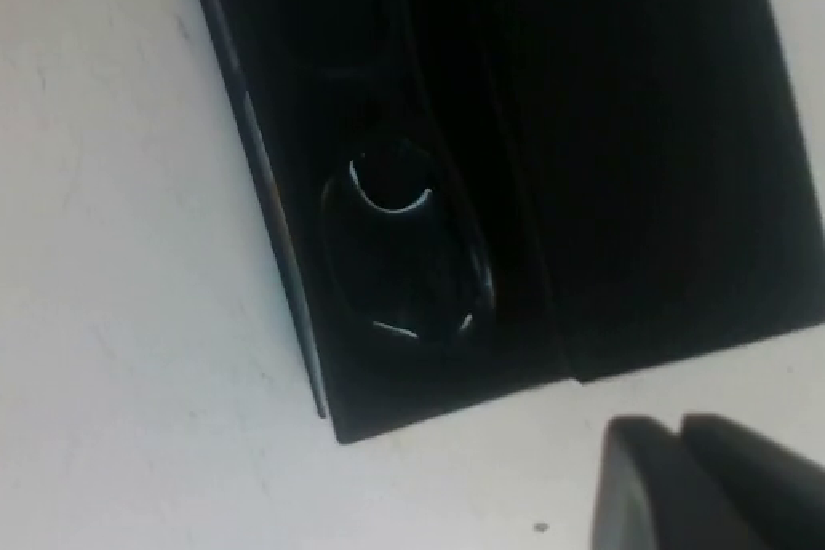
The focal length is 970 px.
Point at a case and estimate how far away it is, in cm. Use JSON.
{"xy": [632, 151], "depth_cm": 23.3}
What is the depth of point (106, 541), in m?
0.28
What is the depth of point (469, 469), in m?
0.28
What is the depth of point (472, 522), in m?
0.28
